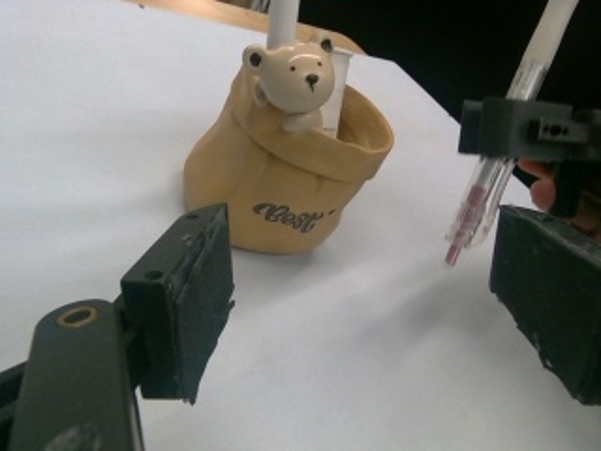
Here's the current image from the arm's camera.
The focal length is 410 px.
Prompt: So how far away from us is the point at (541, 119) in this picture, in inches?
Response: 6.1 inches

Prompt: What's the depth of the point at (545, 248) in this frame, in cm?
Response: 8.2 centimetres

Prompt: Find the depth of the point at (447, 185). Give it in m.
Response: 0.399 metres

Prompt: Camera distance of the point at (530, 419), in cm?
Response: 21.9 centimetres

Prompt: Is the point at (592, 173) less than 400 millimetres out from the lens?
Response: yes

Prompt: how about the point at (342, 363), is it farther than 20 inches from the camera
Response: no

